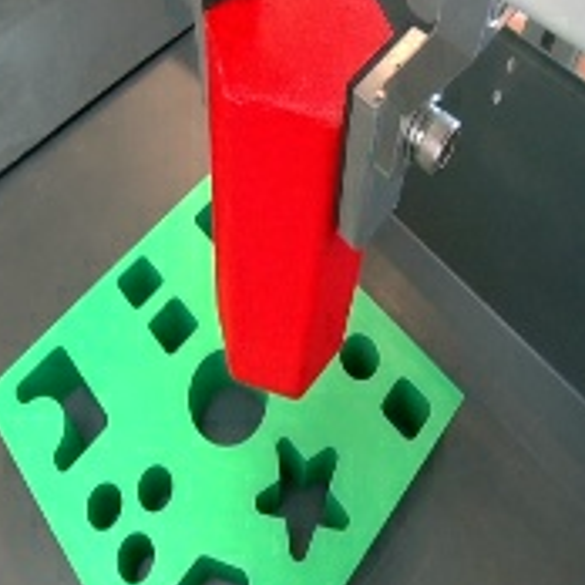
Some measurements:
**Question:** At which pixel can you see a green block, and how far away, in mm?
**Answer:** <85, 334>, 356 mm

**Question:** What's the distance from my viewpoint to pixel <102, 442>?
**Answer:** The depth is 327 mm.

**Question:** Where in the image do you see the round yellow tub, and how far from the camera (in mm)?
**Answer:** This image doesn't seem to have a round yellow tub in it.

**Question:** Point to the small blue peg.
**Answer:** This image doesn't seem to have a small blue peg in it.

